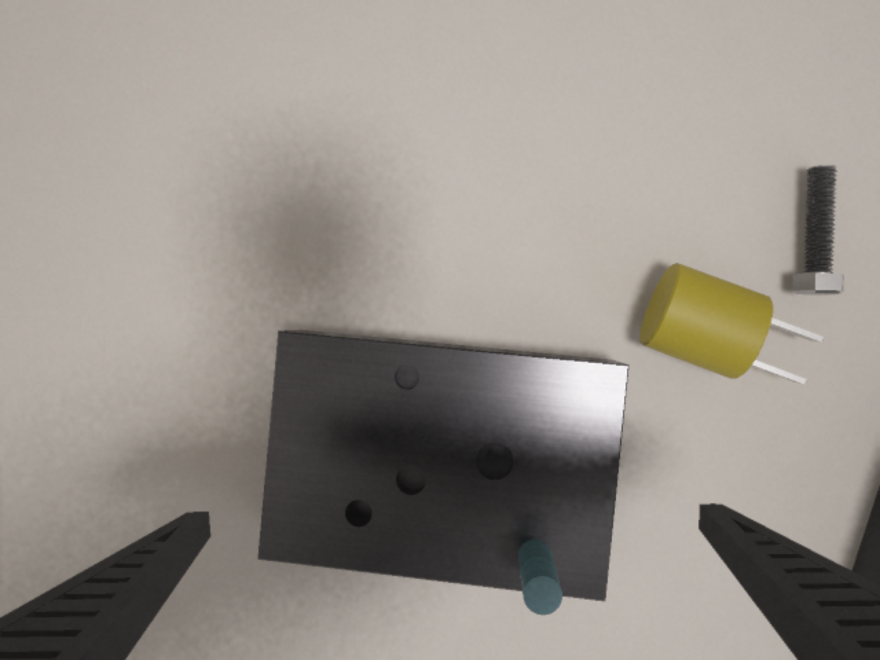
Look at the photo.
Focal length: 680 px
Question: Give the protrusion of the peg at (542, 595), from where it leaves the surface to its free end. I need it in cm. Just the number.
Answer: 2.7

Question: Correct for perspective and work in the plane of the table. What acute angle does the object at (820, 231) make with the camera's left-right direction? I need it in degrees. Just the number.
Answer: 89

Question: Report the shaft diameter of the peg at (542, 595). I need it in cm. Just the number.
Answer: 0.9

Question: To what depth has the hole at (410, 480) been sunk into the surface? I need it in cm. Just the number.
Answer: 0.6

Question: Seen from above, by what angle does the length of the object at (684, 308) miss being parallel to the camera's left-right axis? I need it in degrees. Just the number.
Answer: 21

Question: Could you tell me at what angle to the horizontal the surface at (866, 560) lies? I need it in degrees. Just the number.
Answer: 90

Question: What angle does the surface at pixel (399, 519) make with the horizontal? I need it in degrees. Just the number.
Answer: 0

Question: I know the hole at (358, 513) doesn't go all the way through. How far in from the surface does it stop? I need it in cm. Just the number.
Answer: 0.9

